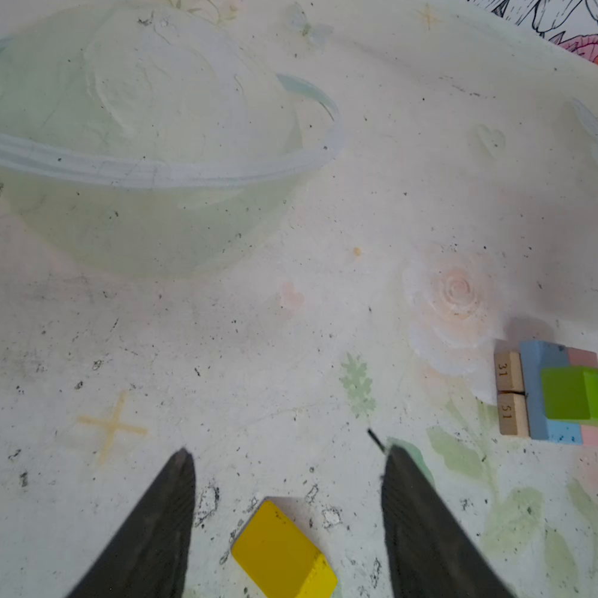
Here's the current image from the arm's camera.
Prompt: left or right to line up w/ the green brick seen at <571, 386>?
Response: right

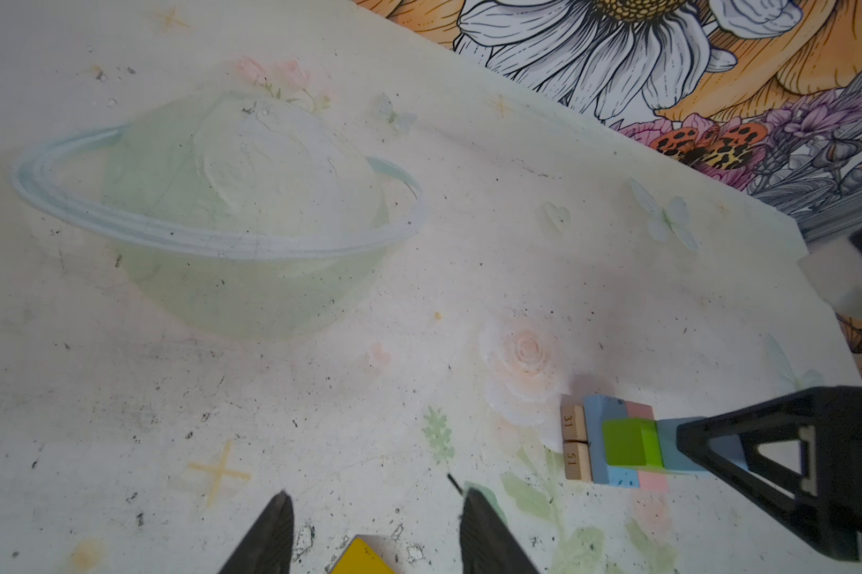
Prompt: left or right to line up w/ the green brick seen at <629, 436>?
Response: right

